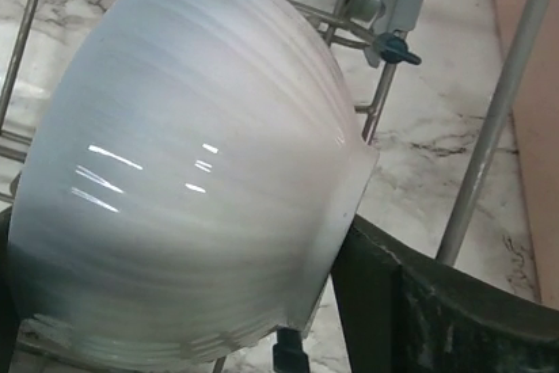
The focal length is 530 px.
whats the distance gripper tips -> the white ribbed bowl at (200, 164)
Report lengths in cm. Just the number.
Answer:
4
